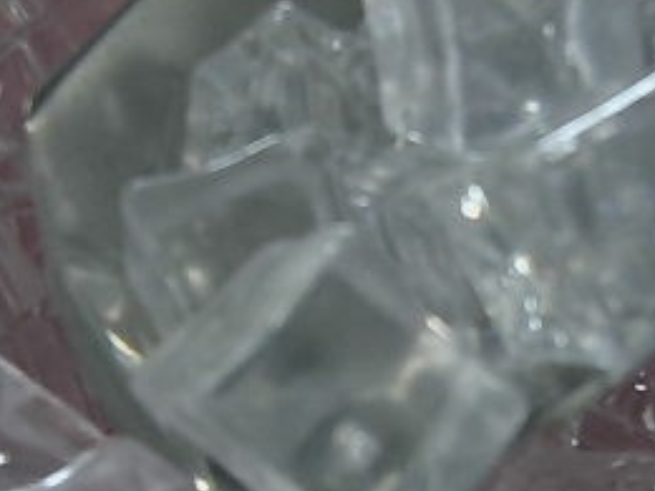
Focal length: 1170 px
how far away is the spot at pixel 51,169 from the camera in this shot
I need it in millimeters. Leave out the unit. 135
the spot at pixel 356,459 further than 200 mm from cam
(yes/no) no
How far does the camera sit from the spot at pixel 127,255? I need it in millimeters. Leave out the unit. 126
